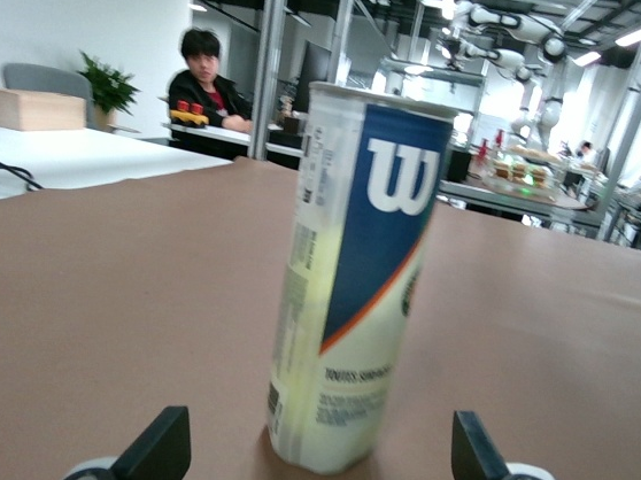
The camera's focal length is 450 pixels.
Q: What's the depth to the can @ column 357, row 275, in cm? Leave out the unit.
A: 21.4
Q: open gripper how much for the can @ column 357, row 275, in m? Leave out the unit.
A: 0.069
